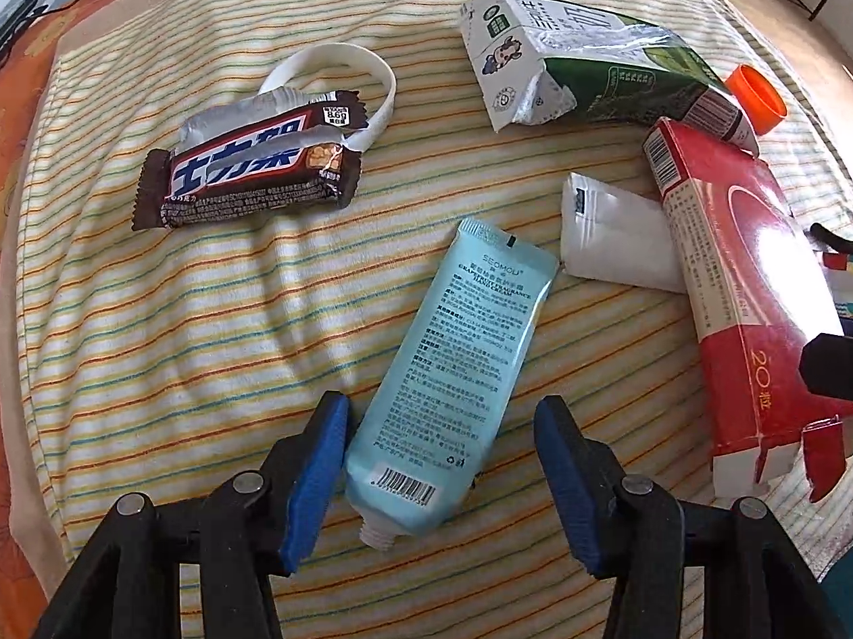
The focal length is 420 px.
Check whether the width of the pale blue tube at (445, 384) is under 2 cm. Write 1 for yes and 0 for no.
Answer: 0
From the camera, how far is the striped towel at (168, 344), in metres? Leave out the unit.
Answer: 0.116
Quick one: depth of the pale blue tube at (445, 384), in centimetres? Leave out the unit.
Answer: 11.6
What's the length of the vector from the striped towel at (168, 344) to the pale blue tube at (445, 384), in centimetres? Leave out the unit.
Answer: 9.2
